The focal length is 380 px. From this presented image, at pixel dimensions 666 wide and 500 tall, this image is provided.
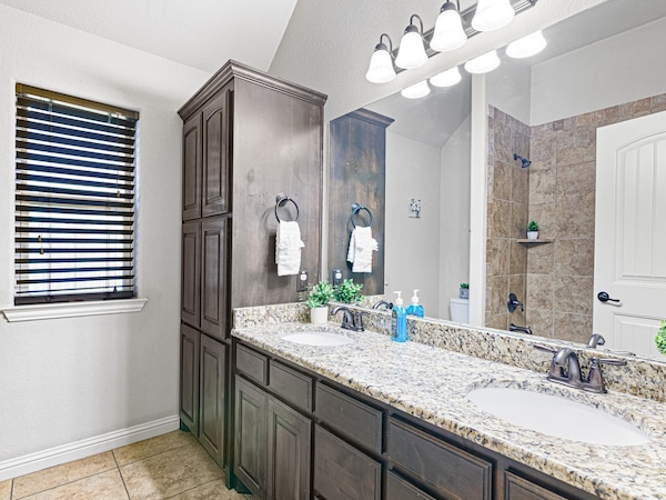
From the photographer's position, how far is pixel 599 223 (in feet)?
3.93

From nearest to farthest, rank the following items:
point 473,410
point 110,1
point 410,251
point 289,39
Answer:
point 473,410, point 410,251, point 110,1, point 289,39

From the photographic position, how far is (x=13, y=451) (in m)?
2.15

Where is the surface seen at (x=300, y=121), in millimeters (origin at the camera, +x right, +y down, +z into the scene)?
(-197, -773, 2300)

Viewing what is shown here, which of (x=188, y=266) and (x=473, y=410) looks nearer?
(x=473, y=410)

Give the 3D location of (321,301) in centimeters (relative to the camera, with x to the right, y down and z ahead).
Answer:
(-7, 30, 222)

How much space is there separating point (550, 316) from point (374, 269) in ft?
3.14

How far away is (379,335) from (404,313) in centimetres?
22

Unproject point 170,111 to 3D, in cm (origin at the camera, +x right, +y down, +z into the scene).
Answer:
(-114, -97, 268)

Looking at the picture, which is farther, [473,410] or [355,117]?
[355,117]

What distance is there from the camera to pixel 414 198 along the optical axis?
1853 millimetres

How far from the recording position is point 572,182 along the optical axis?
4.14ft

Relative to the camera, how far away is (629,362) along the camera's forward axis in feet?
3.55

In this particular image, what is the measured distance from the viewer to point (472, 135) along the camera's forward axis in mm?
1613

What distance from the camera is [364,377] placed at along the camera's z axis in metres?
1.22

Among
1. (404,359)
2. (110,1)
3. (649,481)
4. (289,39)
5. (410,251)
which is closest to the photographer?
(649,481)

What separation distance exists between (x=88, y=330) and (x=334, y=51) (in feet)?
7.58

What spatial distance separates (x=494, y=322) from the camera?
1.47 m

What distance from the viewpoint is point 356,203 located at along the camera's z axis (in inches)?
86.5

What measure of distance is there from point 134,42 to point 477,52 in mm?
2168

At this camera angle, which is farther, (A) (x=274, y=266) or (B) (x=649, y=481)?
(A) (x=274, y=266)

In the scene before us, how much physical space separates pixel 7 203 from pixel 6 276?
0.40 meters

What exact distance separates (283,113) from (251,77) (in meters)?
0.26
